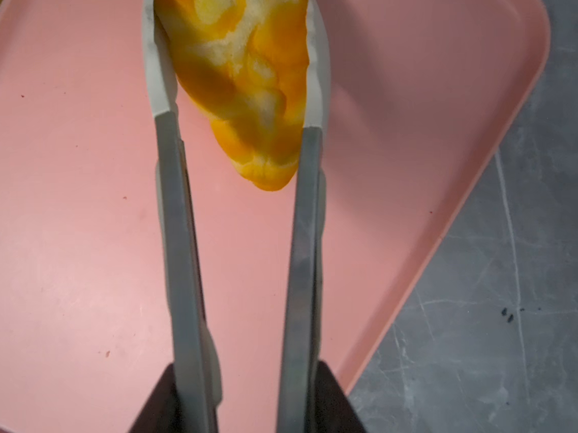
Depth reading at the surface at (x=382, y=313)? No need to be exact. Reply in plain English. It's roughly 24 centimetres from the lens.
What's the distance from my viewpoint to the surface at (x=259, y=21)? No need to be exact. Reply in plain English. The camera is 13 centimetres from the surface at (x=259, y=21).
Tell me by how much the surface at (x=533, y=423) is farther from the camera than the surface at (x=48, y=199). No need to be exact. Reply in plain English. 13 centimetres farther.
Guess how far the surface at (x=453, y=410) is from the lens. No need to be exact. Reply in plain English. Maybe 28 centimetres.
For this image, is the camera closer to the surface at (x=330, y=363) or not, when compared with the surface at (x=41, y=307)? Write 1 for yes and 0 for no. 0
